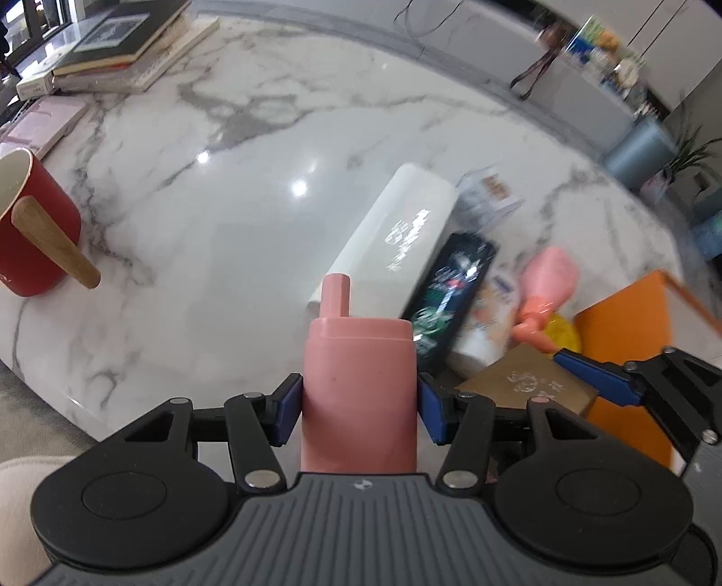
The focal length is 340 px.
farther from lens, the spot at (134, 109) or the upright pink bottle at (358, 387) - The spot at (134, 109)
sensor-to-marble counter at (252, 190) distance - 26.8 cm
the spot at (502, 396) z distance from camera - 14.8 cm
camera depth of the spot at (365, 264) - 23.4 cm
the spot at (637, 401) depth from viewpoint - 11.7 cm
